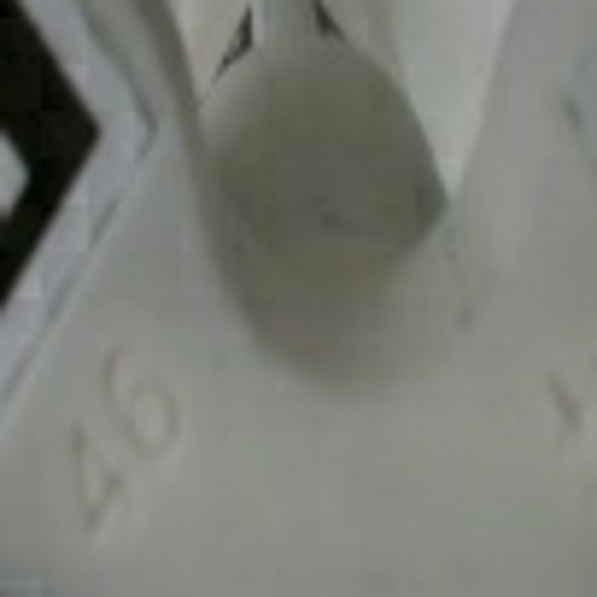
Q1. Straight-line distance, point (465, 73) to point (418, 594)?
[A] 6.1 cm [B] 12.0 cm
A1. [B]

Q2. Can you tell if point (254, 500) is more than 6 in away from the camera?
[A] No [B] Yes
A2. [A]

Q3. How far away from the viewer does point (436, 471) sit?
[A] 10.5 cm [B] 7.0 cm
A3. [B]

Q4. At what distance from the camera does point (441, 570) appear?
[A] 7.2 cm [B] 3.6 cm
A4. [A]

